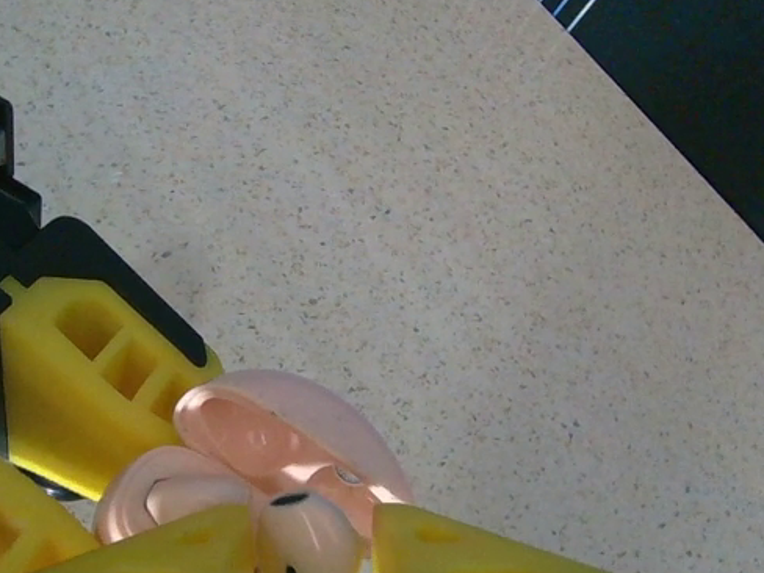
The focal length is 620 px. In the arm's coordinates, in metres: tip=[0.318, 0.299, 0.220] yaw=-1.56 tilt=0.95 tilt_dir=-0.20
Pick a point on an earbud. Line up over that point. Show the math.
Earbud: at (309, 550)
Where the gripper would land: (308, 533)
Error right in the picture ≈ -0.003 m
Error up in the picture ≈ -0.004 m
Picture right, in the arm's axes = (cos(yaw), sin(yaw)) = (cos(-1.56), sin(-1.56)) = (0.011, -1.000)
Picture up, in the arm's axes = (-sin(yaw), cos(yaw)) = (1.000, 0.011)
Move = error right × picture right + error up × picture up = -0.003 × (0.011, -1.000) + (-0.004) × (1.000, 0.011) = (-0.004, 0.003) m
Goal = tip + move = (0.318, 0.299) + (-0.004, 0.003) = (0.314, 0.302) m
Length of the move = √((-0.004)² + 0.003²) = 0.005 m
Lined up before the move (within 0.02 m)? 0.005 < 0.02, so yes
